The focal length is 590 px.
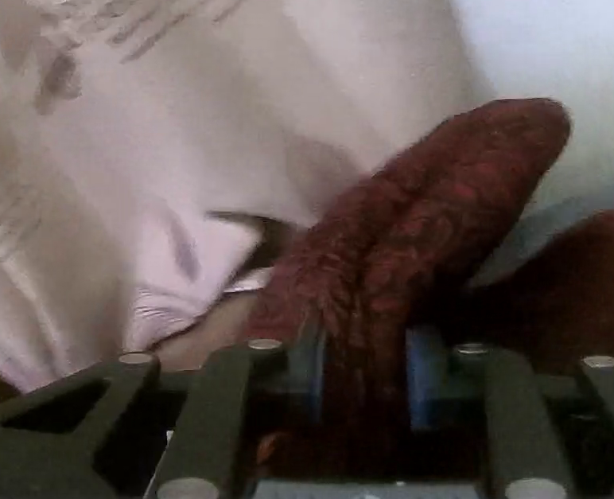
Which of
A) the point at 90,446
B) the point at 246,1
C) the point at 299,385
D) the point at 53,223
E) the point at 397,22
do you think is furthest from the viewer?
the point at 53,223

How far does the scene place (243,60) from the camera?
0.408m

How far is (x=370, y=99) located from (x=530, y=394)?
28.6 centimetres

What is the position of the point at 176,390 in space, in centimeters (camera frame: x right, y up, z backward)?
(-2.0, -2.1, -8.5)

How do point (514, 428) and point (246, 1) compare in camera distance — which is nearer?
point (514, 428)

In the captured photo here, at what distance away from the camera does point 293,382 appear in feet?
0.301

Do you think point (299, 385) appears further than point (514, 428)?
Yes

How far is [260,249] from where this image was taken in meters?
0.552

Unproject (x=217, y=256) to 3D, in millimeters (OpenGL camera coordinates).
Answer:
(-88, -8, -578)

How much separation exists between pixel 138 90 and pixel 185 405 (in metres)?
0.361

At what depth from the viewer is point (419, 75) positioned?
324mm

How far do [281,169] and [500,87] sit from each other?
0.169 meters

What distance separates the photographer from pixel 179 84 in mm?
400

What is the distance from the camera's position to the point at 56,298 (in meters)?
0.656

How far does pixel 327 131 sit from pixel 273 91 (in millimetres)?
49

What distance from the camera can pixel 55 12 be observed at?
371 mm

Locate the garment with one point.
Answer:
[410, 229]

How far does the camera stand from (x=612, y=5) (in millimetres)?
275
